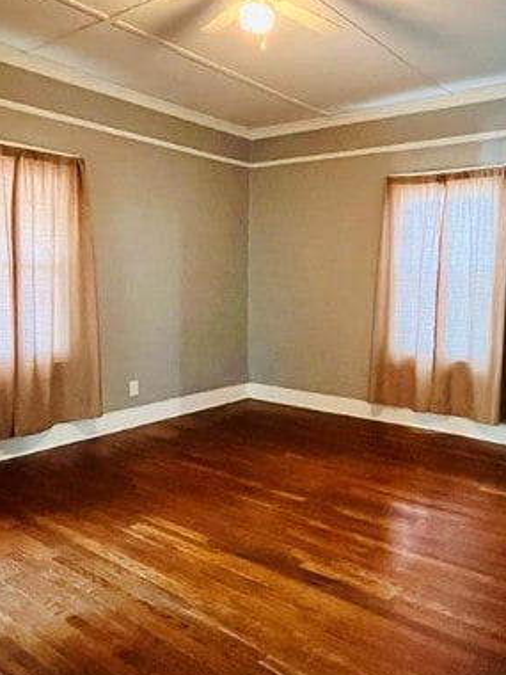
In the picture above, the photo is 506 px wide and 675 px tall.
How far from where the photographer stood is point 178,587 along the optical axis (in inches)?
97.2

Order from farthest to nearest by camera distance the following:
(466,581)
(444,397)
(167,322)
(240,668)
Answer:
(167,322) → (444,397) → (466,581) → (240,668)

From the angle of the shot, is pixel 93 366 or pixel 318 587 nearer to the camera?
pixel 318 587

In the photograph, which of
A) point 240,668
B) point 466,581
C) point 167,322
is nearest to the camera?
point 240,668

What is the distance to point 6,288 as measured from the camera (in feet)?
13.4

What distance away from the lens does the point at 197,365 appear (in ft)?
18.1

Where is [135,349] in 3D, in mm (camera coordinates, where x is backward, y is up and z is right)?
(-4989, -92, -995)

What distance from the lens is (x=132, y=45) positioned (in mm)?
3746

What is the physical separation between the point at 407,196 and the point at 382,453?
88.0 inches

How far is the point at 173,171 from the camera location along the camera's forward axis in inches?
201

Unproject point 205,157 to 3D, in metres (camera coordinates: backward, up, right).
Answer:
(-5.34, 1.78, -0.42)

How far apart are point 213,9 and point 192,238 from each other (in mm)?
2429

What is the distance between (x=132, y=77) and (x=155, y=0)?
1365mm

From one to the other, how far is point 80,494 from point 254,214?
11.2 feet

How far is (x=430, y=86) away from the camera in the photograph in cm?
410

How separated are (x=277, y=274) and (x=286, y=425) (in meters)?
1.65

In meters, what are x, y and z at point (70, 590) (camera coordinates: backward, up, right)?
(-2.50, -1.10, -0.77)

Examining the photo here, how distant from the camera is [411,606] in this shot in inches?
87.0

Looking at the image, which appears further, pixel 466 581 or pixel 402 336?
pixel 402 336

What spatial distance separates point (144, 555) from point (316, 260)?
3.40m

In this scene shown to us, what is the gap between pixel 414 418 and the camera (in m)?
4.74

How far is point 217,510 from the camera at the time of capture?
324 cm

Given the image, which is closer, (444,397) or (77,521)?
(77,521)
